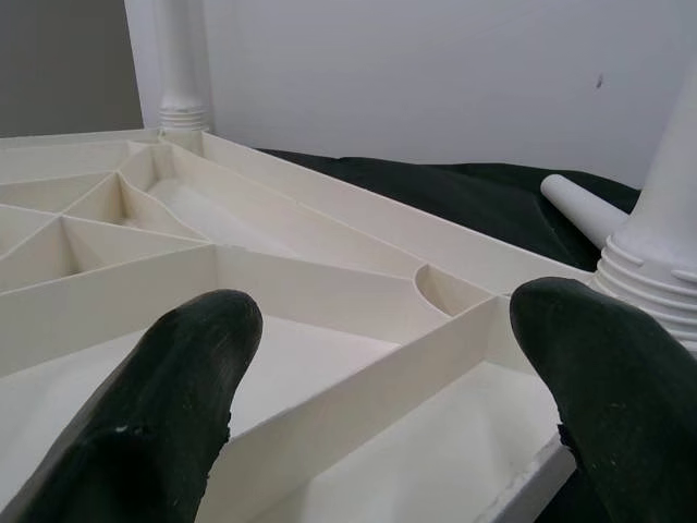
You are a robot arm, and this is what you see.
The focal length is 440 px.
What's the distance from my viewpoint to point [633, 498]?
The picture puts point [633, 498] at a depth of 6.4 cm.
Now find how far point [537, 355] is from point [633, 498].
The estimated distance from point [537, 355] to point [633, 498] is 3.2 cm.
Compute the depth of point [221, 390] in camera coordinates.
The picture puts point [221, 390] at a depth of 7.9 cm.
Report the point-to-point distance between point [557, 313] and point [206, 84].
The 3D distance between point [557, 313] and point [206, 84] comes to 56.3 cm.
